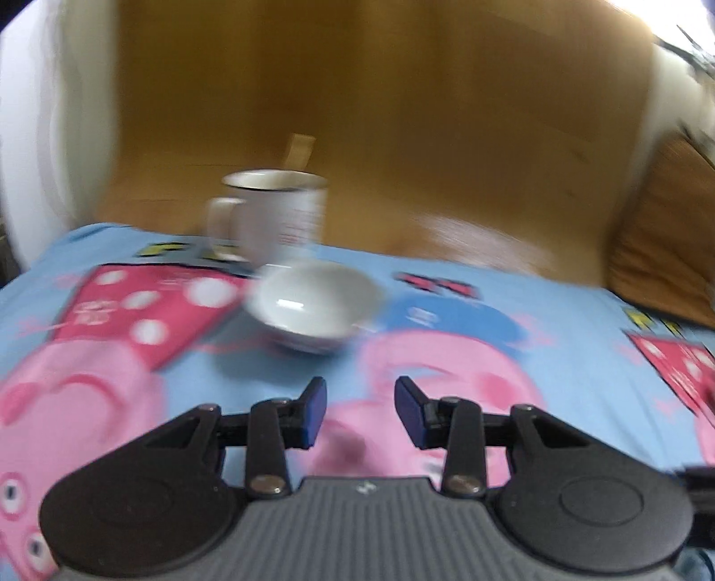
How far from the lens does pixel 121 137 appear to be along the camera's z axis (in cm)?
33.5

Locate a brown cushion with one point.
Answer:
[662, 233]

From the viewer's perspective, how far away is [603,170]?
343mm

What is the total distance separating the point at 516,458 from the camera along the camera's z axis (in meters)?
0.073

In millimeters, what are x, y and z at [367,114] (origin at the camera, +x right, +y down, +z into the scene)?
(1, -221, 337)

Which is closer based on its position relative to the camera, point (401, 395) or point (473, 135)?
point (401, 395)

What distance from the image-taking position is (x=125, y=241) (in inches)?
12.10

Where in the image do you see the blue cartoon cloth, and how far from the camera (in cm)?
(536, 340), 26.2 cm

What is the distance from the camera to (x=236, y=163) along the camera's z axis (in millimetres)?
368

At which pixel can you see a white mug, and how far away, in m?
(273, 215), 0.272 m

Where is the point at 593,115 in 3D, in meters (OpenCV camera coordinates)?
(0.291, -0.247, 0.299)

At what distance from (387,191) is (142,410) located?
34.2 centimetres

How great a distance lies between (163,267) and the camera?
27.6 centimetres

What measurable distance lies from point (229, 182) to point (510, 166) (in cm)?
32.2

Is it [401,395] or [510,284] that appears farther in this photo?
[510,284]

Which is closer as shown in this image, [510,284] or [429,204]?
[510,284]

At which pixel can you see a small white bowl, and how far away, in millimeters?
(313, 309), 243 millimeters

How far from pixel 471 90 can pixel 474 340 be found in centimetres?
28.3

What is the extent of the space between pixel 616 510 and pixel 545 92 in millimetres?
425

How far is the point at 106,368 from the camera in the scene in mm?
170

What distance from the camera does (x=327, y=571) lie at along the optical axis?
39 millimetres
